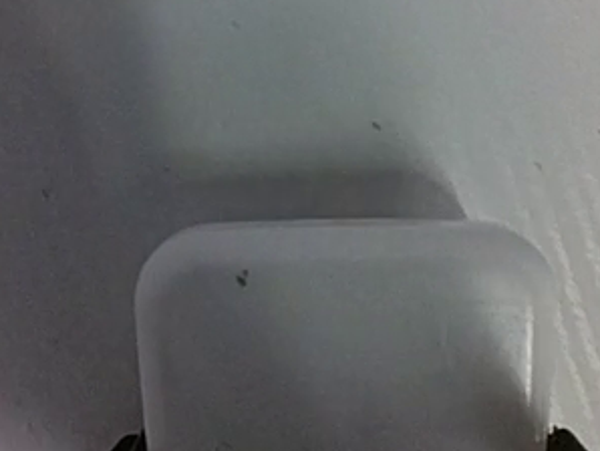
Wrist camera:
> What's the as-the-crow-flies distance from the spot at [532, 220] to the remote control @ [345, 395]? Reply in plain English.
A straight line from the spot at [532, 220] to the remote control @ [345, 395] would be 48 mm long.
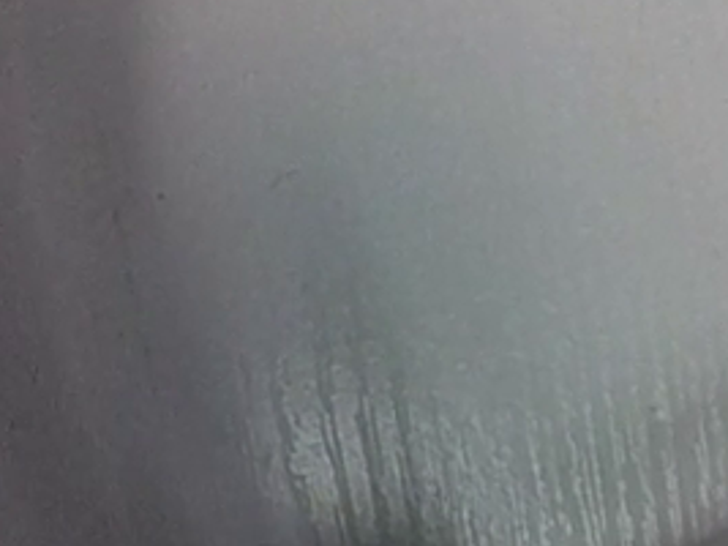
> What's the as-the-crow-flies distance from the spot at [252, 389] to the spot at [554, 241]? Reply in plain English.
A straight line from the spot at [252, 389] to the spot at [554, 241] would be 35 mm long.
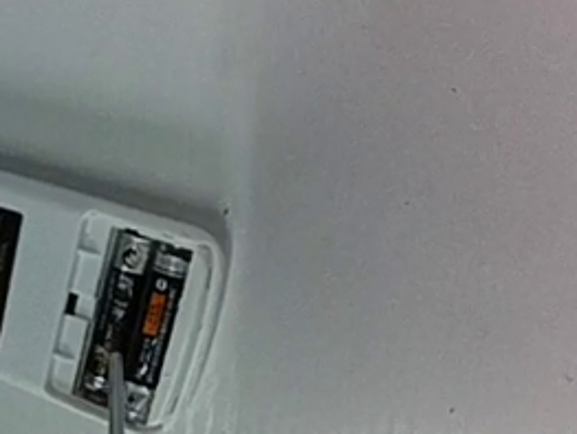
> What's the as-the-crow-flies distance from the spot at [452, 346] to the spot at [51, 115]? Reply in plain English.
A straight line from the spot at [452, 346] to the spot at [51, 115] would be 122 mm long.
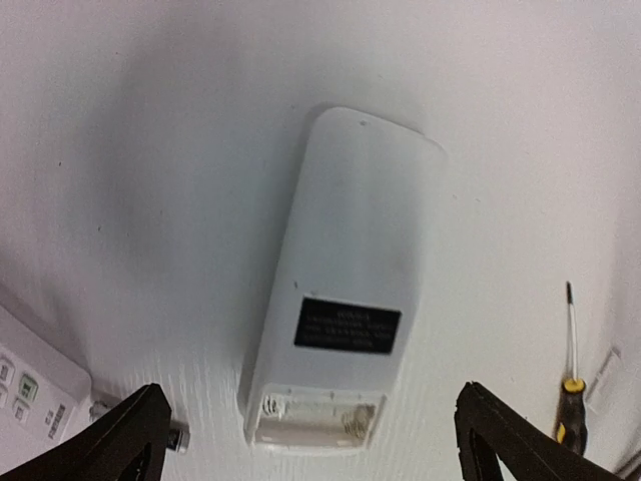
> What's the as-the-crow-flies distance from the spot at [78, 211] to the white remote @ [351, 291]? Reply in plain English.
A straight line from the spot at [78, 211] to the white remote @ [351, 291] would be 104 mm long.
